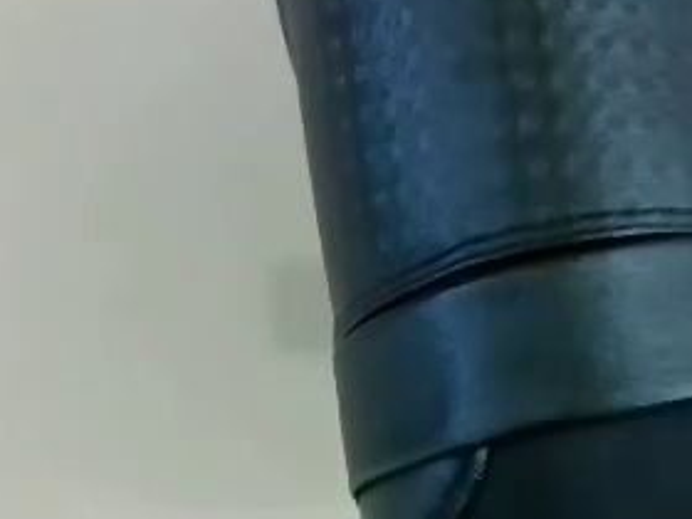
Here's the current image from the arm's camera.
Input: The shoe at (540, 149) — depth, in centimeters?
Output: 10.4 centimeters.
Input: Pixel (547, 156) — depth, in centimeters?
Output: 10.3 centimeters.
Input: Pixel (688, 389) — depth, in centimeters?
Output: 9.6 centimeters.
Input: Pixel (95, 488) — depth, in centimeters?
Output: 29.3 centimeters.
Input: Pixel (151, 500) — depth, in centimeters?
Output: 29.3 centimeters.
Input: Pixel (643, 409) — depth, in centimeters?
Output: 9.6 centimeters.
